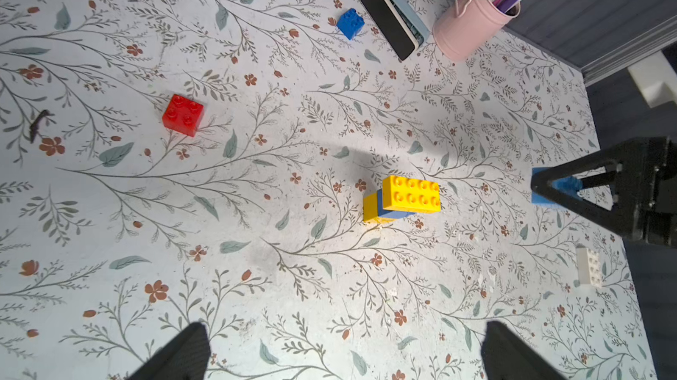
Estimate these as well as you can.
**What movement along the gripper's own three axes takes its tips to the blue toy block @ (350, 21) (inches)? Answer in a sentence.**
Getting the fingertips onto the blue toy block @ (350, 21) requires moving 1 in right, 3 in up and 17 in forward.

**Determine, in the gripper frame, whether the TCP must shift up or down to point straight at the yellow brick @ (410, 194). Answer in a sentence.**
For pointing at the yellow brick @ (410, 194), the required vertical shift in gripper coordinates is down.

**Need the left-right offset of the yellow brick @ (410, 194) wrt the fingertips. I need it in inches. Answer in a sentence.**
The TCP must translate sideways to align with the yellow brick @ (410, 194), by 3 in right.

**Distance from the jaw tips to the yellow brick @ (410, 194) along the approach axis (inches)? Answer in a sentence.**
Along the tool axis, the yellow brick @ (410, 194) sits beyond the tool tip by 8 in.

